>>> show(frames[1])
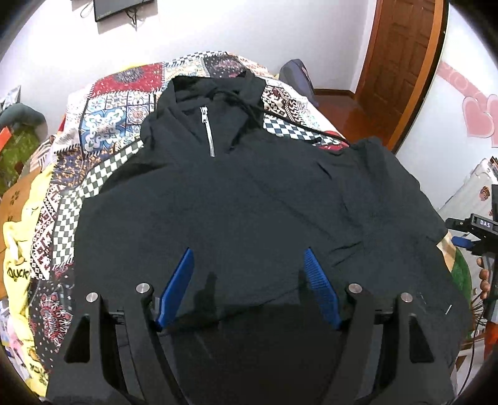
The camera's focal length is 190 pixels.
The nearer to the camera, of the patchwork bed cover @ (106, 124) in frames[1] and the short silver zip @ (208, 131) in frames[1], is the short silver zip.
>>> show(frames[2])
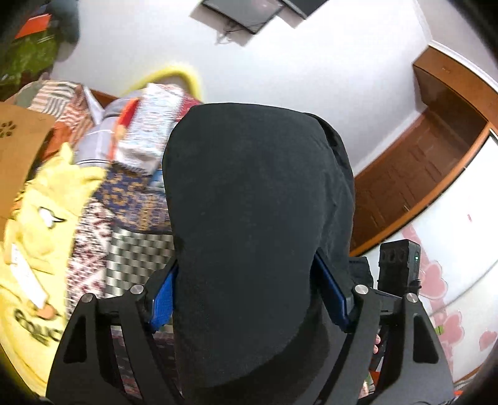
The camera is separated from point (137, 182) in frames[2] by 356 mm.
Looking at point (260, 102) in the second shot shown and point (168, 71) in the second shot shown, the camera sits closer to point (168, 71) in the second shot shown.
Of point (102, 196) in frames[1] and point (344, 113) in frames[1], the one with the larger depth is point (344, 113) in frames[1].
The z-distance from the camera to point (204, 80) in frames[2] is 1049 mm.
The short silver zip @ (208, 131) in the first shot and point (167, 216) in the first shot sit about 143 mm from each other.
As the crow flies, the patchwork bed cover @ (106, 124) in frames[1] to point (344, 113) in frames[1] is 1796 mm.
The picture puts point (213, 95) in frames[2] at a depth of 1154 mm.
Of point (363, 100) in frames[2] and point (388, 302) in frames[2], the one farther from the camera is point (363, 100) in frames[2].
